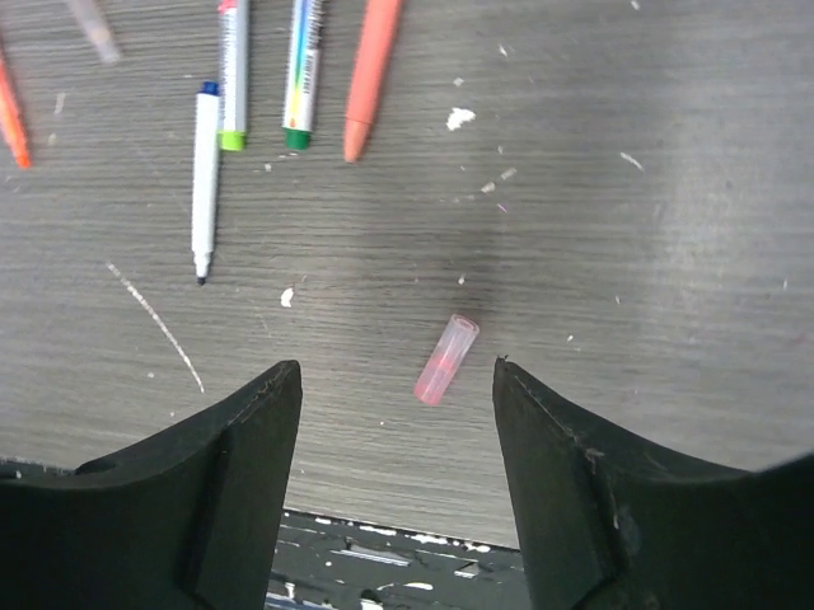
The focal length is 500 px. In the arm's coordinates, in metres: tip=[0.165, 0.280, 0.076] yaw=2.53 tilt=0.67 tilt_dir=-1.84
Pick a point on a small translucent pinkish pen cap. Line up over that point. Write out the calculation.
Small translucent pinkish pen cap: pixel (459, 336)
Where the gripper would land: (435, 315)
Error right in the picture ≈ 0.011 m
Error up in the picture ≈ -0.007 m
Picture right, in the arm's axes = (cos(yaw), sin(yaw)) = (cos(2.53), sin(2.53)) = (-0.819, 0.574)
Picture up, in the arm's axes = (-sin(yaw), cos(yaw)) = (-0.574, -0.819)
Move = error right × picture right + error up × picture up = 0.011 × (-0.819, 0.574) + (-0.007) × (-0.574, -0.819) = (-0.005, 0.012) m
Target = tip + move = (0.165, 0.280) + (-0.005, 0.012) = (0.160, 0.292) m
Length of the move = √((-0.005)² + 0.012²) = 0.013 m
Lined up to begin with (within 0.02 m)? 0.013 < 0.02, so yes
